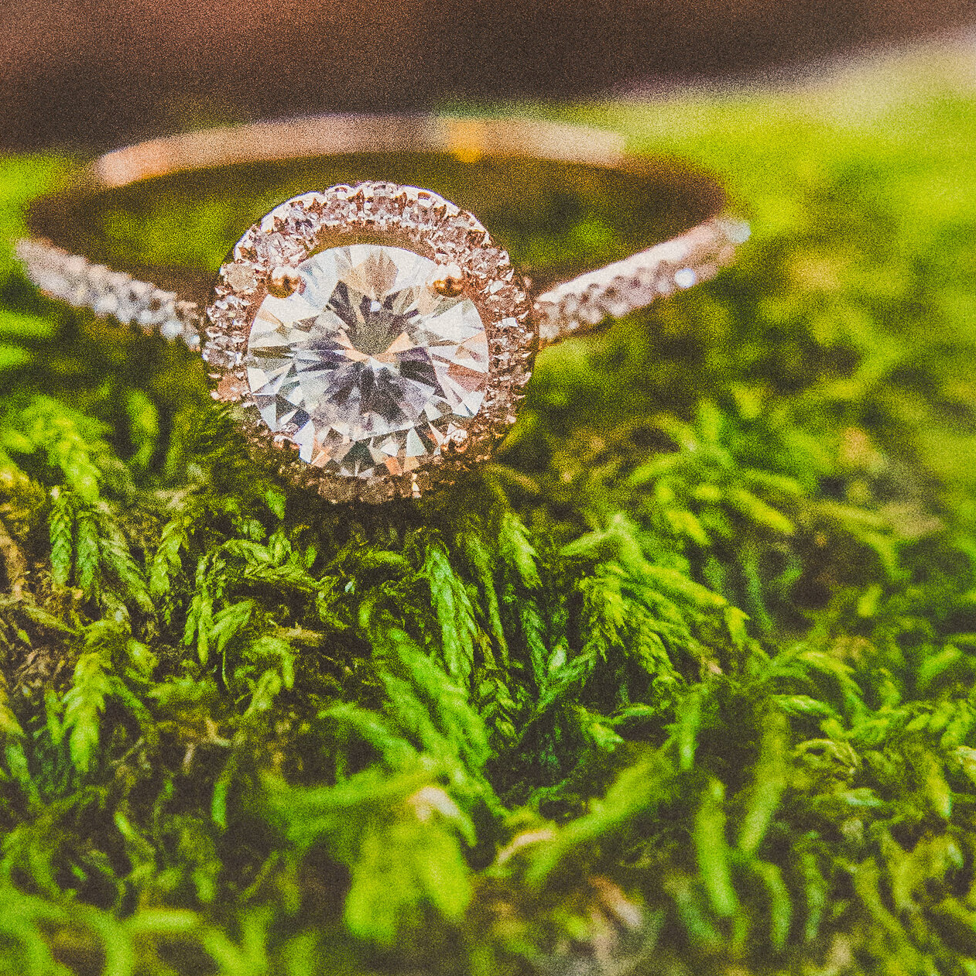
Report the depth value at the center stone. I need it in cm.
4.3
